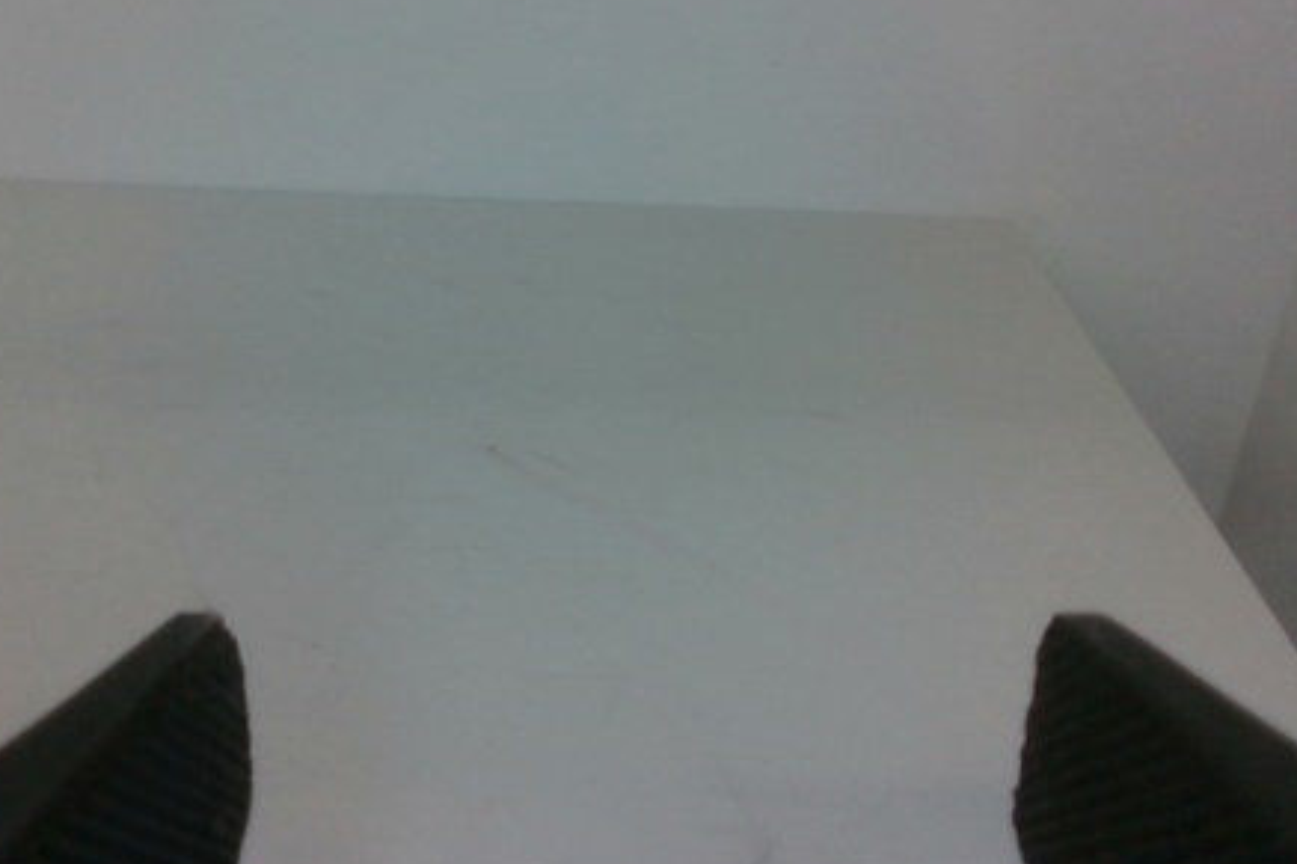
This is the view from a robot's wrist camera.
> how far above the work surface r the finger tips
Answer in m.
0.151m
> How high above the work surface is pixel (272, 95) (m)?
0.048m
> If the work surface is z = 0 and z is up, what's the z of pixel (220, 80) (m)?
0.054m
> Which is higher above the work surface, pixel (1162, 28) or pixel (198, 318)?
pixel (1162, 28)
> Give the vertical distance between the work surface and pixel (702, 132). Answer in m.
0.038m
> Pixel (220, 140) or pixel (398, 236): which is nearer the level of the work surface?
pixel (398, 236)
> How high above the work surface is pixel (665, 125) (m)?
0.041m
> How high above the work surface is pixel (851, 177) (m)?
0.019m
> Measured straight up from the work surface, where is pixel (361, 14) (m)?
0.087m
